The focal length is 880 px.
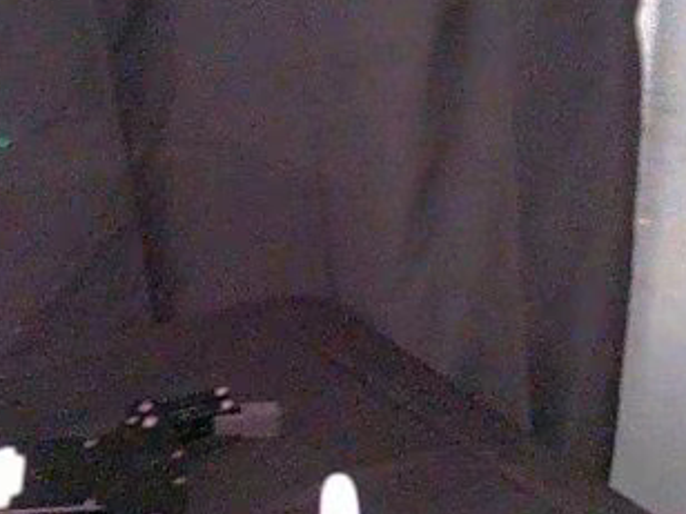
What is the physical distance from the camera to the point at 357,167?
0.90 meters

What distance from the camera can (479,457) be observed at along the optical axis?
2.071 feet

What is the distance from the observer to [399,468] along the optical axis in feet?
2.04

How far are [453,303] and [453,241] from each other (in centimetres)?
7.1

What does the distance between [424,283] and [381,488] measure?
375 mm

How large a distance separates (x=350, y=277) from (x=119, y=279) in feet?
0.80

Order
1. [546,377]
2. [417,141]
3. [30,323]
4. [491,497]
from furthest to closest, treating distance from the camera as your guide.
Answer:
[546,377], [417,141], [30,323], [491,497]

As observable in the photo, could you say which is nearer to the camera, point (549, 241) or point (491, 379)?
point (549, 241)

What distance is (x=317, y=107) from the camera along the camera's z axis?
87.1cm

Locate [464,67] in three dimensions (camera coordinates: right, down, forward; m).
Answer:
(0.115, -0.181, 0.875)

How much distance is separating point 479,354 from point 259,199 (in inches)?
11.85

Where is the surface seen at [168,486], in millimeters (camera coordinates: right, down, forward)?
(-83, 109, 406)

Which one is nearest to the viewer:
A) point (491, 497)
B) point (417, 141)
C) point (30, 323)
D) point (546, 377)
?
point (491, 497)

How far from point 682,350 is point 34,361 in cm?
64.6

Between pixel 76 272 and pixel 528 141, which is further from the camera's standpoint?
pixel 528 141

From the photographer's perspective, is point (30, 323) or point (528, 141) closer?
point (30, 323)

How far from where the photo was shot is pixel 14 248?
2.635ft

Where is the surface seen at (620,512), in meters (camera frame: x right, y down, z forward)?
(0.177, 0.164, 0.560)

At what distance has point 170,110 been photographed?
82.4cm

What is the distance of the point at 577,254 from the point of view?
91.1 centimetres

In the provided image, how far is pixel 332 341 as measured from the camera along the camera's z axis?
0.84 m

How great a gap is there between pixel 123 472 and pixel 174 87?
19.22 inches

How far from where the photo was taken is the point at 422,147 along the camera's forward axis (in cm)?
89.7
